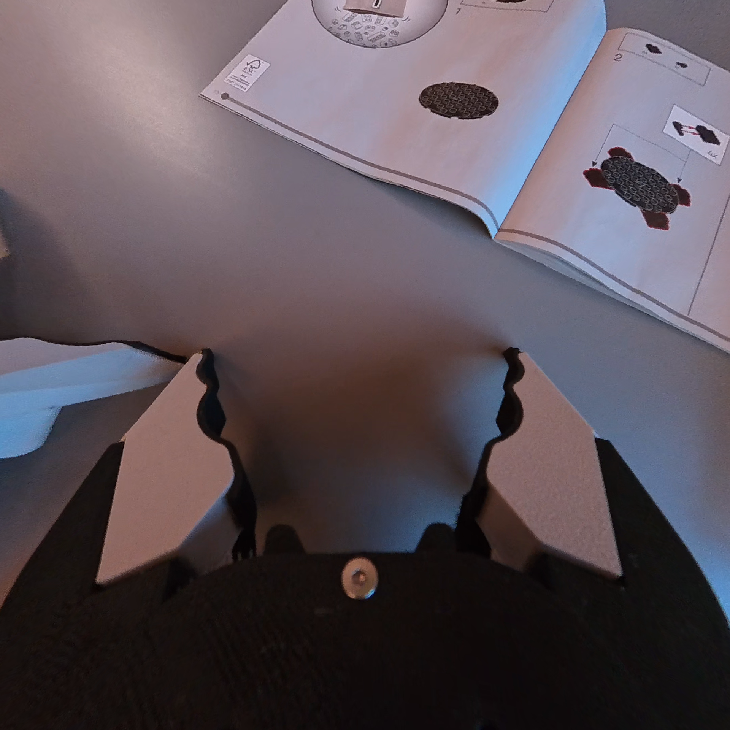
Prompt: how far is it point <383, 255> to point <268, 316>
I need it in millimeters.
Response: ~66 millimeters

Prompt: Which is at less depth: point <140, 111> or point <727, 297>?
Response: point <727, 297>

Prompt: What distance is point <268, 316> from the camera at, in millimeters?
Response: ~150 millimeters

Prompt: Is it the case that point <126, 227> lies farther from the camera than point <390, 502>? Answer yes or no.
Response: yes

